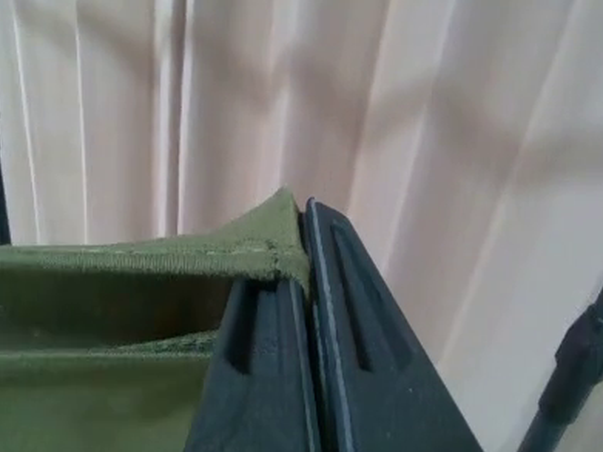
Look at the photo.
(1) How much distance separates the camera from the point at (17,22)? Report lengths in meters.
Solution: ~0.778 meters
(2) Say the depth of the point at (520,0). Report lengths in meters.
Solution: ~0.538 meters
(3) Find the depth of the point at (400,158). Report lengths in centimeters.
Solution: ~65.9 centimeters
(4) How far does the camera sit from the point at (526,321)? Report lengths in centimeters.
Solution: ~67.1 centimeters
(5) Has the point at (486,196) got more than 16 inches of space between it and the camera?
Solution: yes
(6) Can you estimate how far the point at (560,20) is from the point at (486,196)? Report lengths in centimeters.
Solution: ~20.1 centimeters
